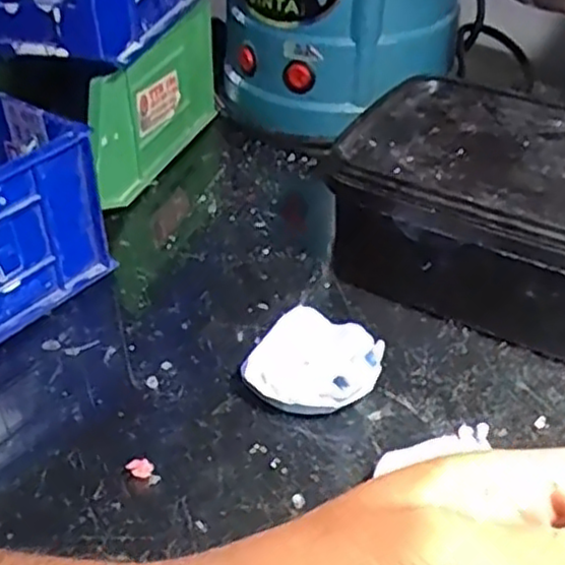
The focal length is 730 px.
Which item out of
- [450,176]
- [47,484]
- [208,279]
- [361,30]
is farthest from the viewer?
[361,30]

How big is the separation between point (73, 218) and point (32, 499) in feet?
0.51

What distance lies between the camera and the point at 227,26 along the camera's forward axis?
1.804ft

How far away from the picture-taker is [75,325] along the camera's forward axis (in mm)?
382

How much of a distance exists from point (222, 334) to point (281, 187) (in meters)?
0.15

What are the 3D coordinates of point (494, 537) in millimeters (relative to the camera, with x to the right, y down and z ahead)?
(43, 52, 144)

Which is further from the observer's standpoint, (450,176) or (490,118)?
(490,118)

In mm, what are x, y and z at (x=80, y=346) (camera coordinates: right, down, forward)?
(-105, 33, 371)

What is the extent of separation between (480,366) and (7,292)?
0.796 feet

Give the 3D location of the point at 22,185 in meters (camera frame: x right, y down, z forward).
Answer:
(-0.124, -0.046, 0.347)

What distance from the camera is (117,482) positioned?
30.3 centimetres

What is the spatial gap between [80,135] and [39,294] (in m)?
0.09

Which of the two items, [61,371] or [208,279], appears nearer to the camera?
[61,371]

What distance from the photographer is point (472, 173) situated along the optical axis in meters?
0.38

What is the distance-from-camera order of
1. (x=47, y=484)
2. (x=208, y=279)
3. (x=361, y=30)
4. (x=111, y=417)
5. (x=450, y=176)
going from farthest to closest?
(x=361, y=30), (x=208, y=279), (x=450, y=176), (x=111, y=417), (x=47, y=484)

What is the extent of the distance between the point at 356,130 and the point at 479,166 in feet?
0.22

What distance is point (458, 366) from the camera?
0.36m

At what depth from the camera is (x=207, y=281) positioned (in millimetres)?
419

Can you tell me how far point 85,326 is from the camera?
382mm

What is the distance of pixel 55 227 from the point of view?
1.238 feet

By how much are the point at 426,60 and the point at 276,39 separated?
10.4cm

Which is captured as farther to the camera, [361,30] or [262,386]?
[361,30]

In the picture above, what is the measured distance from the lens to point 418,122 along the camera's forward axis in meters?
0.42
